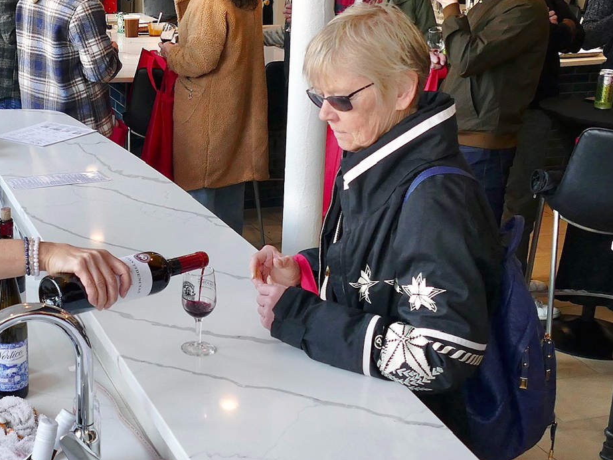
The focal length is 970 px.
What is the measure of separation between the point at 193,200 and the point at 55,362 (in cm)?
80

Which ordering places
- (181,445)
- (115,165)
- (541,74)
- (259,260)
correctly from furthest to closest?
(541,74)
(115,165)
(259,260)
(181,445)

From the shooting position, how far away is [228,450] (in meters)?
1.54

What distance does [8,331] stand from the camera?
1.93 m

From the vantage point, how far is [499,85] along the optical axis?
401 centimetres

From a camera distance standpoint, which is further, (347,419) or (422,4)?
(422,4)

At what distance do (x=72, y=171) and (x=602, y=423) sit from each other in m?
2.08

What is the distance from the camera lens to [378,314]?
1820 millimetres

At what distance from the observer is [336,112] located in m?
1.85

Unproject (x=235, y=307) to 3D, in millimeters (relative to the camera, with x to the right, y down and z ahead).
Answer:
(-154, 167, 2091)

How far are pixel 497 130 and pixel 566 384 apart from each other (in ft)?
3.43

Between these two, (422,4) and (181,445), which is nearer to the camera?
(181,445)

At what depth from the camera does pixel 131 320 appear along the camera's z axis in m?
2.00

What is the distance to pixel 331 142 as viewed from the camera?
13.9ft

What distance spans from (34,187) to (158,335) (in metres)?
1.14

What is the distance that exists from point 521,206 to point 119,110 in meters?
2.40

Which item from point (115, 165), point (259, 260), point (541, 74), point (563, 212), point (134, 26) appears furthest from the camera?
point (134, 26)

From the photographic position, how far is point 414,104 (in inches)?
73.3

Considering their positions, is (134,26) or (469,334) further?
(134,26)

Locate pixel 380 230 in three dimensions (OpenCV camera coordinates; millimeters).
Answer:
(135, 0, 1805)

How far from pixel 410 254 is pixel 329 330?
21 centimetres

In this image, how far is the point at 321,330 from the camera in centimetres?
179

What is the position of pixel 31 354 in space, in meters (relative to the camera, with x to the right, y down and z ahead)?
(-0.63, 0.29, 2.18)
